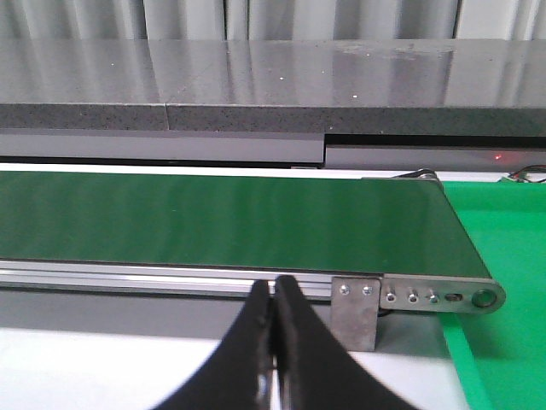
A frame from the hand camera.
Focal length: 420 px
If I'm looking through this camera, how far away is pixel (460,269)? 29.3 centimetres.
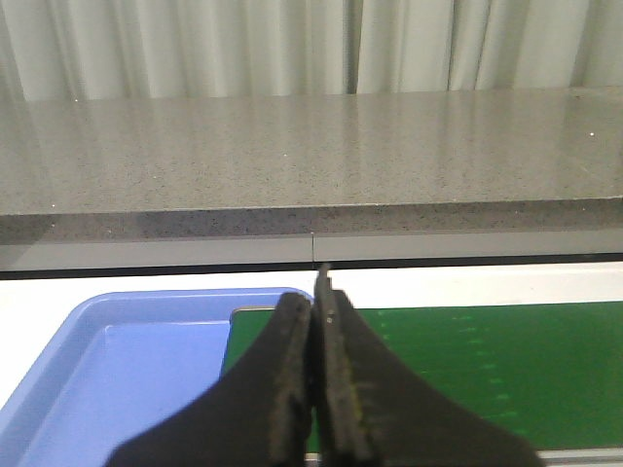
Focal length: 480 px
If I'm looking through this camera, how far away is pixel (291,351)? 8.7 centimetres.
